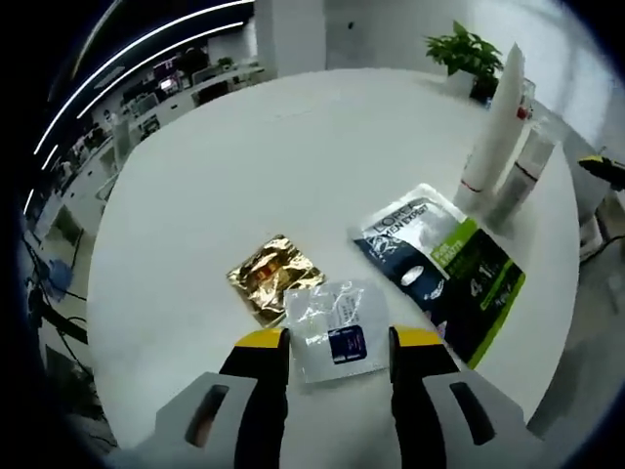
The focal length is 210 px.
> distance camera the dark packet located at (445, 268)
15.6 cm
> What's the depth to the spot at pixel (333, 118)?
33.9 cm
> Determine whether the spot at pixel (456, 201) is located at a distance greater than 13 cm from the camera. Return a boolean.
true
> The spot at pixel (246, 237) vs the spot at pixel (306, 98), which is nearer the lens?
the spot at pixel (246, 237)
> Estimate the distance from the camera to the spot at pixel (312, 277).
16.1 cm
